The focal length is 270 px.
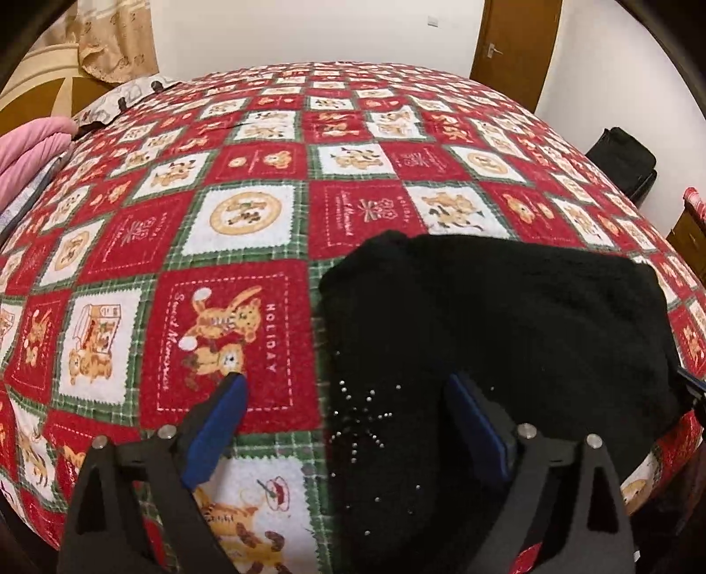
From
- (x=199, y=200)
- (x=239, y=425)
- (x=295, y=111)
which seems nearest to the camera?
(x=239, y=425)

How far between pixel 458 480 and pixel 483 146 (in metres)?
0.387

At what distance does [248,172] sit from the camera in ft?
0.685

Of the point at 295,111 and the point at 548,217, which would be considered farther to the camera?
the point at 295,111

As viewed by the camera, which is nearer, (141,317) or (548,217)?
(141,317)

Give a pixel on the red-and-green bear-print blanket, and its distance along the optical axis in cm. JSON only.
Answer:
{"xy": [246, 220], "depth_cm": 16.9}

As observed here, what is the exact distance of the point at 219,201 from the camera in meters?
0.180

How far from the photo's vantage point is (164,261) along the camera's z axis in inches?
5.67

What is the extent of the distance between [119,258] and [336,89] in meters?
0.535

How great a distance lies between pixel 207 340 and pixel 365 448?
0.292 feet

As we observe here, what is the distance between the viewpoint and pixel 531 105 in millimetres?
1619

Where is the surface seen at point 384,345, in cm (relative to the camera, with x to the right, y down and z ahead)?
(1.7, 1.9, 11.3)

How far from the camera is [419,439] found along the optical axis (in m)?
0.094

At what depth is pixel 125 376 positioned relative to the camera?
0.339 ft

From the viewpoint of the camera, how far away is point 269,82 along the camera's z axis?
483 mm

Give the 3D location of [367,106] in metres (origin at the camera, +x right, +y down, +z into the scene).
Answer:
(0.037, -0.333, 0.373)

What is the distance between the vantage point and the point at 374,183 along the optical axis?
0.704 ft

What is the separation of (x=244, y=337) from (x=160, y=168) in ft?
0.819
